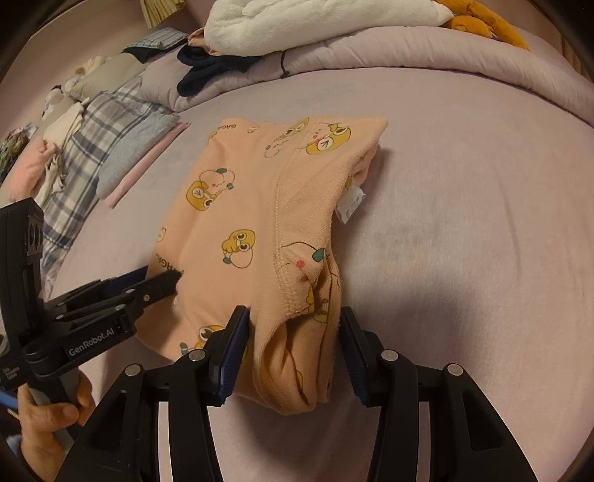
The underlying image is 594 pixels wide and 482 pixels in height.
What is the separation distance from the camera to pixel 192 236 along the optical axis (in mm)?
173

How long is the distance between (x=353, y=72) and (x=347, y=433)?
1.533 feet

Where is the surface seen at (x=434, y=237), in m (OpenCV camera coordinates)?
(0.083, -0.011, 0.120)

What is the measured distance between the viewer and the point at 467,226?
0.114 m

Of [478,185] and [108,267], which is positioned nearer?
[478,185]

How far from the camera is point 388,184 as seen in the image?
0.151 metres

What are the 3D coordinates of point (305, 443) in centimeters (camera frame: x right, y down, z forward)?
(0.5, 9.6, 8.7)

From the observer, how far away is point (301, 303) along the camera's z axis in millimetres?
92

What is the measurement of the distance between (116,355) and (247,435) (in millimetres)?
167

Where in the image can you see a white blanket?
(316, 22)

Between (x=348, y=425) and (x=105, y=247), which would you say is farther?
(x=105, y=247)

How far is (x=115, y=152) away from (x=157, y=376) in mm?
585

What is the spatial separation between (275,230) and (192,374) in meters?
0.073

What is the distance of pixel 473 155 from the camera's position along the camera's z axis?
0.137 metres

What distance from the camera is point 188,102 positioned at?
0.528m

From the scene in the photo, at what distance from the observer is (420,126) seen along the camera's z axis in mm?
175

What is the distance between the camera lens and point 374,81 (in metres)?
0.256

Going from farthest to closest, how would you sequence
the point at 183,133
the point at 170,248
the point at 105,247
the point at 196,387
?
the point at 183,133, the point at 105,247, the point at 170,248, the point at 196,387
